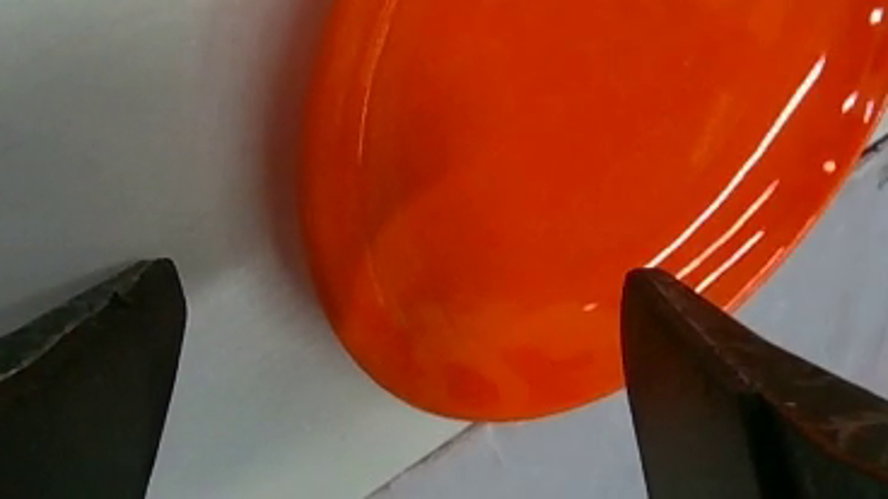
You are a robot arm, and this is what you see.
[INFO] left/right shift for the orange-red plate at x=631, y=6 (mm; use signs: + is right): 42
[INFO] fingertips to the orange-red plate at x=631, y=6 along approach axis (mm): 55
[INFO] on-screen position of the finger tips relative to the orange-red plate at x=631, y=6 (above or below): below
